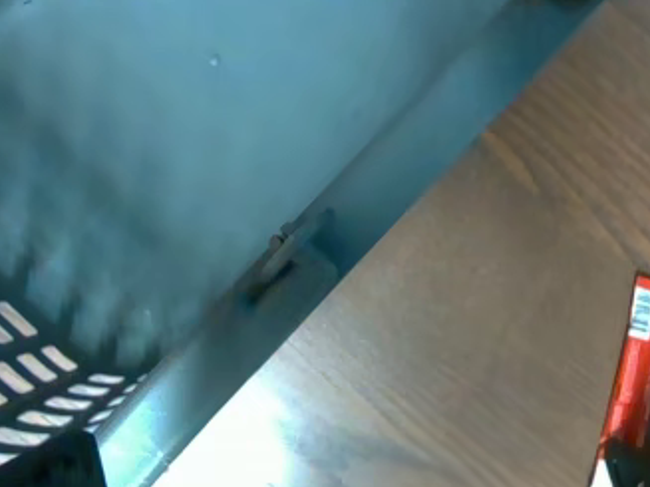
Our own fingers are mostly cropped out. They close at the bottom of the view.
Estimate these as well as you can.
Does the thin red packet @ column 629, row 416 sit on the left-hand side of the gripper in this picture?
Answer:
No
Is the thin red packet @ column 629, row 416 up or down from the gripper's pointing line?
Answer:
Shift down.
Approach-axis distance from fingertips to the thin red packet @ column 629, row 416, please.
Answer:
The thin red packet @ column 629, row 416: 10.3 in.
